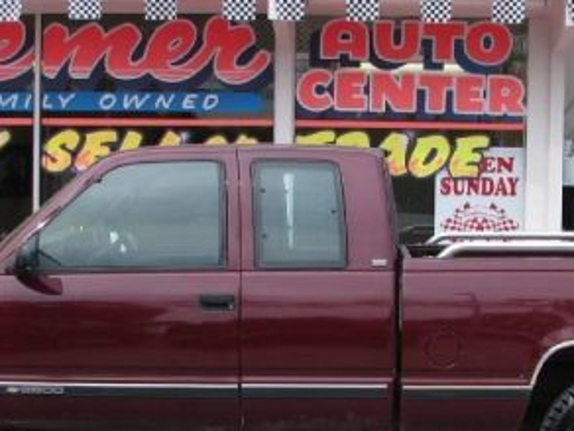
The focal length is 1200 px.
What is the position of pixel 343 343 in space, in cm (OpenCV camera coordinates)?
(28, 63, 590)

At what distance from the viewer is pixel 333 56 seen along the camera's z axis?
32.3 ft

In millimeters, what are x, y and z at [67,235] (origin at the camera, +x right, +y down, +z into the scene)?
(-1119, 102, 6140)

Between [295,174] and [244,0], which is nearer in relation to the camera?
[295,174]

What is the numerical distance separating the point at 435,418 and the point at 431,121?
425 centimetres

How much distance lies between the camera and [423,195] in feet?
32.1

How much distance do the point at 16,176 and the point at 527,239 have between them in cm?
491

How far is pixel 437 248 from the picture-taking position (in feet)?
22.2

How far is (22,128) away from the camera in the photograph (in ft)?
32.7

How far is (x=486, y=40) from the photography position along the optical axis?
9.81m

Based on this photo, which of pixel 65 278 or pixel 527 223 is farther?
pixel 527 223

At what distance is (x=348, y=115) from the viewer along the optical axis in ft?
32.2

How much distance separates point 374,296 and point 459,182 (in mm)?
4044

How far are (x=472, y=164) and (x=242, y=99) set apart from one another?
1.95 metres

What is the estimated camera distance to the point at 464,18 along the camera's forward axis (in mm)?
9837

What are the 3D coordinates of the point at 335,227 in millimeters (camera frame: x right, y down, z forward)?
(245, 61, 6089)

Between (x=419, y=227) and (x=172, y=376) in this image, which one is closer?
(x=172, y=376)

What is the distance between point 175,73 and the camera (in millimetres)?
9926

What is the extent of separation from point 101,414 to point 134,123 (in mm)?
4257

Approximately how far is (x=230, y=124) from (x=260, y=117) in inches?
9.9

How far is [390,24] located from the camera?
9.85 m
